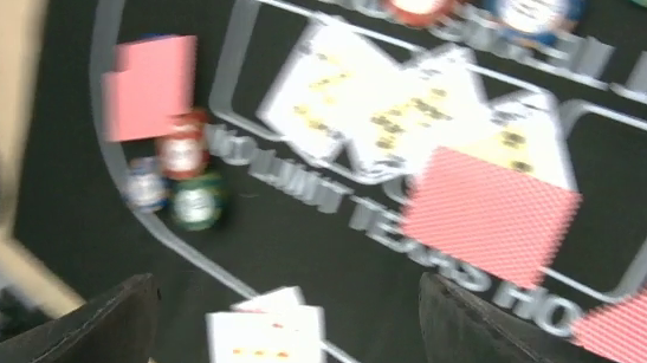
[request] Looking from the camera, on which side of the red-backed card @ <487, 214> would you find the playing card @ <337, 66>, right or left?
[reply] Left
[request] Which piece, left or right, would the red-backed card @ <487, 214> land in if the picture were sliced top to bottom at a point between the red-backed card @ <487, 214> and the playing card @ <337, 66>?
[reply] Right
